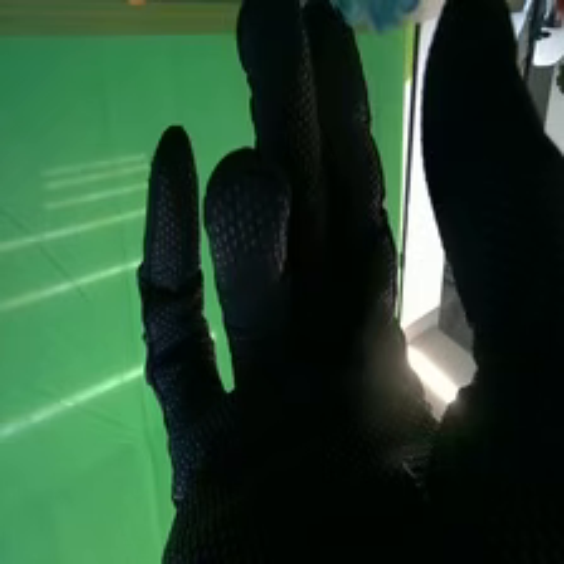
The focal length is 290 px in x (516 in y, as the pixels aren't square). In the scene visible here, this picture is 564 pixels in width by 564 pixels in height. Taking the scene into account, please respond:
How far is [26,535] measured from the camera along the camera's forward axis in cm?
70.4

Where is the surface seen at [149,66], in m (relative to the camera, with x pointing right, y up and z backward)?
(-0.314, 0.279, -0.657)

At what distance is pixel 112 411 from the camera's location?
2.421 ft

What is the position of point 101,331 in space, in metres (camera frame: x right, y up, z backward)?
(-0.449, -0.071, -0.694)

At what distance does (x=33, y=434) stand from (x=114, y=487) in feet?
0.659

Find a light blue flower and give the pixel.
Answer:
(376, 11)

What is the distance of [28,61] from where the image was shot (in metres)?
0.556

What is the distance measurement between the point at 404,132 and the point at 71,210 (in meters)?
1.038

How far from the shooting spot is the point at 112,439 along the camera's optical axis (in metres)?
0.750

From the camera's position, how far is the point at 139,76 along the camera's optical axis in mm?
651

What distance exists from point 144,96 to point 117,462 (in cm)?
54.5

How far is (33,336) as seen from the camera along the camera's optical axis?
2.084 feet

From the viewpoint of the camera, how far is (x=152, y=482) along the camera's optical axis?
2.692 ft

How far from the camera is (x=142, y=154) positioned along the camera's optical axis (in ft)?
2.208

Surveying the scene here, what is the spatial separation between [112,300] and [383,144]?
2.931ft
